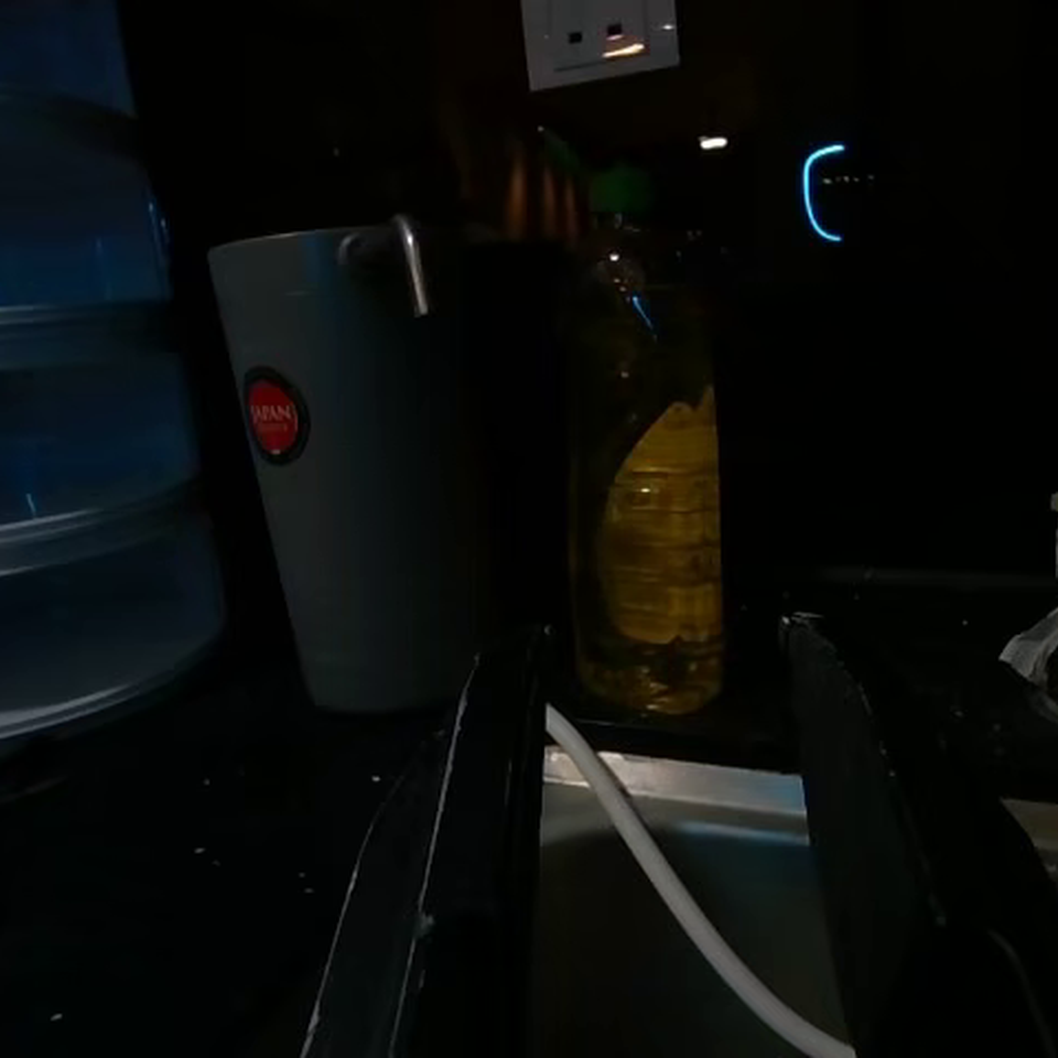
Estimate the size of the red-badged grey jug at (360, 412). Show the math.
Actual span: about 24.1 cm
Edge pixels: (319, 232), (426, 703)
Apparent span = sqrt((426 - 319)^2 + (703 - 232)^2) = 483 px
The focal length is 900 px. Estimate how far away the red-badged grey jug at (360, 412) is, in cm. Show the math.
Distance from the camera = focal length * actual span / apparent span = 900 * 24.1 / 483 = 44.9 cm
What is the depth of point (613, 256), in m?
0.42
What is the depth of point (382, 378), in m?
0.43
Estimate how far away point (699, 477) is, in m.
0.44
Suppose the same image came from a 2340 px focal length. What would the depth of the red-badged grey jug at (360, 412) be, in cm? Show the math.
Distance from the camera = focal length * actual span / apparent span = 2340 * 24.1 / 483 = 116.8 cm
